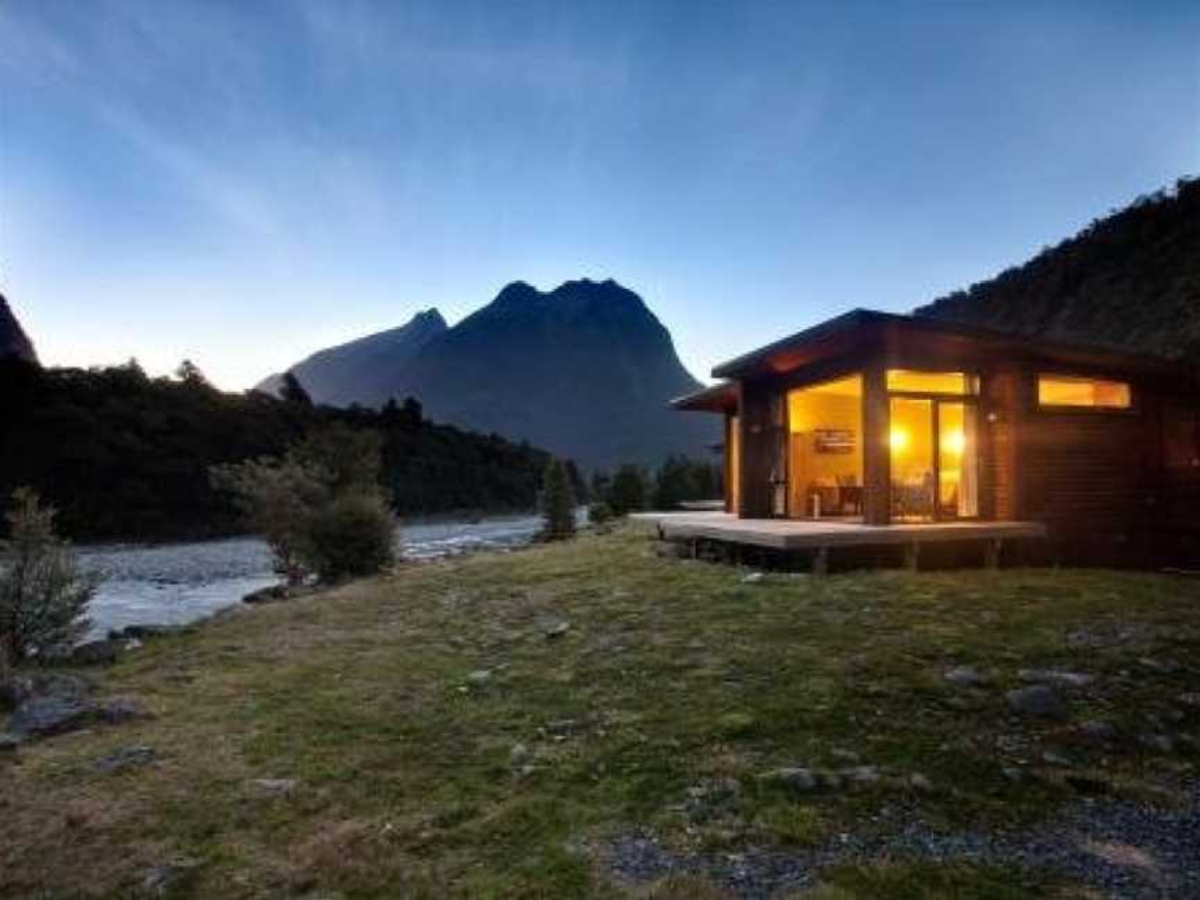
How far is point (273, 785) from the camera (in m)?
5.734
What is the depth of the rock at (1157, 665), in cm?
735.9
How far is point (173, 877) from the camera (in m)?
4.594
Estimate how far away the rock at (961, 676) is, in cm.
698.0
